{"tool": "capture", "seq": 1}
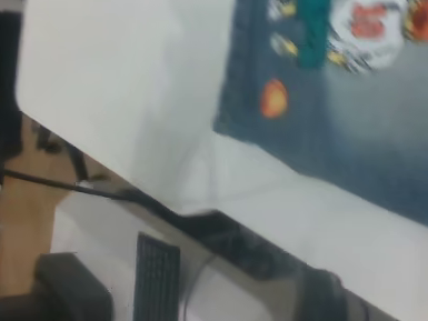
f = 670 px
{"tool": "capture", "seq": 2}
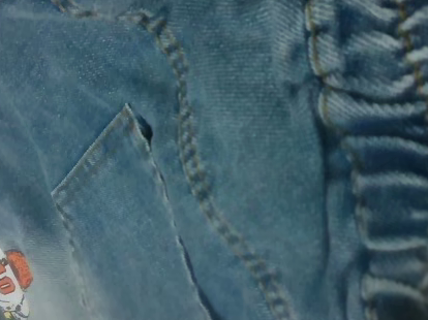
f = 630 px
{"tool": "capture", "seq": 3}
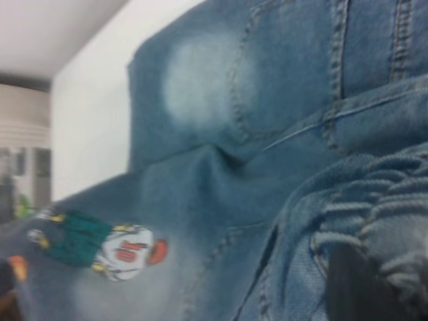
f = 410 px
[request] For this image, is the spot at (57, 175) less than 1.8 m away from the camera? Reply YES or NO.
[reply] YES.
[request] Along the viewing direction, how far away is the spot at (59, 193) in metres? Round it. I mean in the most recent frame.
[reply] 0.80 m.
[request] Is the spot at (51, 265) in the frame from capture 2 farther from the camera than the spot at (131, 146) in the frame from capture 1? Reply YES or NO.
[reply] NO.
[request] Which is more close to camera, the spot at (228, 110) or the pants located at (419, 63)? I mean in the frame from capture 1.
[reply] The pants located at (419, 63).
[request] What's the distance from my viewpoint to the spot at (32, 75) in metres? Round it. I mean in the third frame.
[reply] 0.93 m.
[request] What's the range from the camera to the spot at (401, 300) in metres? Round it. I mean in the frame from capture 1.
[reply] 0.41 m.
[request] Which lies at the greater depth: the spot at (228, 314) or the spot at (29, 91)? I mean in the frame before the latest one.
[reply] The spot at (29, 91).
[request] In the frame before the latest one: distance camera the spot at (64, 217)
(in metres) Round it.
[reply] 0.30 m.
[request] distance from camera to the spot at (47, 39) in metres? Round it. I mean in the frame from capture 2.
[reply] 0.22 m.
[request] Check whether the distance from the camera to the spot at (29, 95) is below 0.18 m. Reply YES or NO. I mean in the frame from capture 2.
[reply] NO.
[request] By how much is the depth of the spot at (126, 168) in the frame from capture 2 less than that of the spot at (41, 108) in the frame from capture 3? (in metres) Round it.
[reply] 0.74 m.
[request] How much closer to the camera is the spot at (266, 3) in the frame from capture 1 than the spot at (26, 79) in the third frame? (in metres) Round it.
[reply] 0.49 m.
